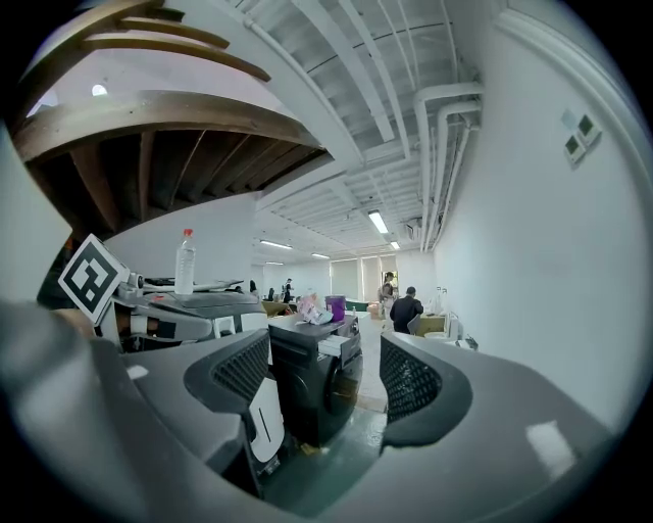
farther from camera (pixel (450, 228) vs pixel (375, 277)):
Pixel (375, 277)
camera-to-pixel (336, 135) distance:
1.11 m
pixel (466, 284) z distance from camera:
1.75 m
3D dist pixel (302, 302) to pixel (466, 284):
2.32 m
